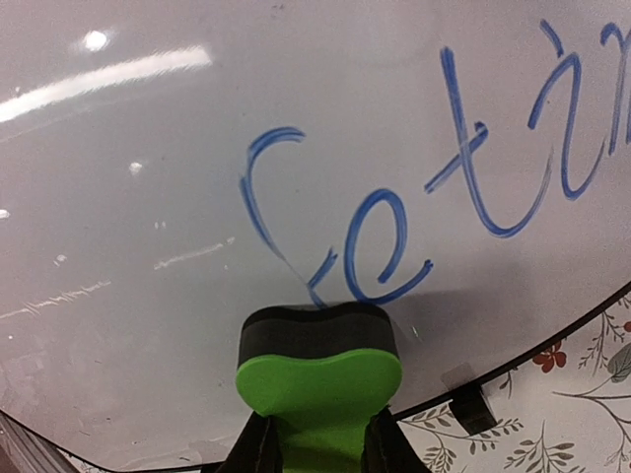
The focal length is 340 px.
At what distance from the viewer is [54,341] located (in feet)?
0.284

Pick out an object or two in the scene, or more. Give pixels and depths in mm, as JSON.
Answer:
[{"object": "whiteboard", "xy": [149, 197], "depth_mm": 66}, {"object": "eraser", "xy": [317, 378], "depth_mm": 71}]

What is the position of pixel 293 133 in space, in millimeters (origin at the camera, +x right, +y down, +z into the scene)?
(-5, -20, 63)

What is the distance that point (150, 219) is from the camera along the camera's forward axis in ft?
0.227

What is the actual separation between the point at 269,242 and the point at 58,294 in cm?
6.6

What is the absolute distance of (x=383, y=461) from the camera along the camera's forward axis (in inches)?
2.50

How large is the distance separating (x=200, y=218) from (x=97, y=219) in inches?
1.04

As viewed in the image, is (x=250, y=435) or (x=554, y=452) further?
(x=554, y=452)

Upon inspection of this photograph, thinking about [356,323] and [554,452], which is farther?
[554,452]

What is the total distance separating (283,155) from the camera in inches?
2.57

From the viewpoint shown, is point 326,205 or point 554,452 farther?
point 554,452

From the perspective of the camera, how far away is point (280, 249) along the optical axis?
78 mm

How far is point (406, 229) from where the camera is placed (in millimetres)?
78

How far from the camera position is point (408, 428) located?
144mm

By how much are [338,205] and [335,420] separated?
5.4 cm

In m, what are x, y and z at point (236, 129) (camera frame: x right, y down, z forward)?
(-0.016, -0.020, 0.061)

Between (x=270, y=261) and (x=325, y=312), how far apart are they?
0.019 m

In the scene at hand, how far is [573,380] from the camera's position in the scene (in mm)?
121
